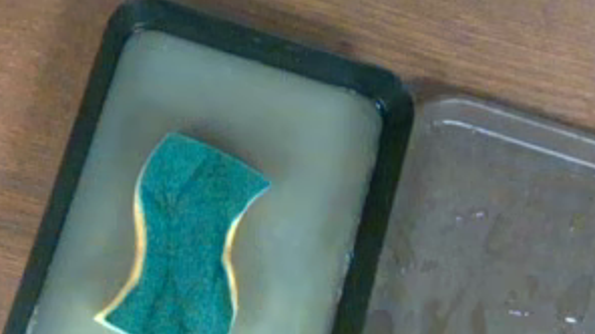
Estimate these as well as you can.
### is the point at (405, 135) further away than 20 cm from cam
yep

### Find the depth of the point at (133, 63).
39.9 cm

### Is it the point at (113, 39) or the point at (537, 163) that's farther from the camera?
the point at (537, 163)

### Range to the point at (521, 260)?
43.6 cm

